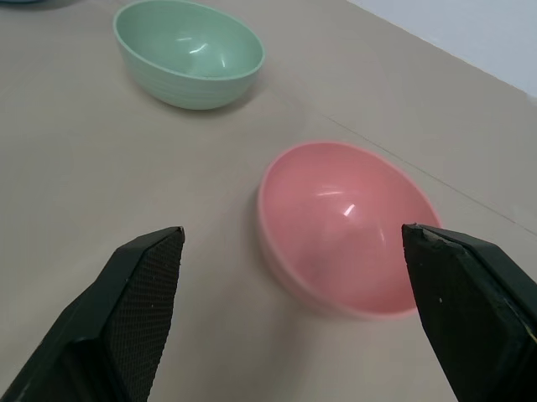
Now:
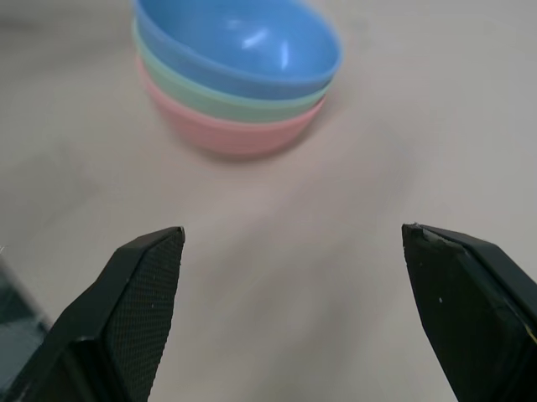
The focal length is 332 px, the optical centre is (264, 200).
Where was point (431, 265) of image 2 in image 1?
on the gripper
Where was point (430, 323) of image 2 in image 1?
on the gripper
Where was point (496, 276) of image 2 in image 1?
on the gripper
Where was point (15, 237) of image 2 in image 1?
out of view
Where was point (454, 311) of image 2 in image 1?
on the gripper
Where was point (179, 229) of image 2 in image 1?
on the gripper
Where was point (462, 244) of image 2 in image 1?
on the gripper
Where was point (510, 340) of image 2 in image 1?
on the gripper
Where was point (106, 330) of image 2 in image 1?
on the gripper
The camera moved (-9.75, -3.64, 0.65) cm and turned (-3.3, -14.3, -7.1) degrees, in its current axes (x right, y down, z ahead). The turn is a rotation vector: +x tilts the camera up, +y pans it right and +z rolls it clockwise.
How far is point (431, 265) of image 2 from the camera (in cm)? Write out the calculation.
In image 1: it moves with the camera, so can't triangulate
Depth by eye ≈ 8.2 cm
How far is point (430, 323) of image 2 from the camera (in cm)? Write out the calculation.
In image 1: it moves with the camera, so can't triangulate
Depth by eye ≈ 8.2 cm
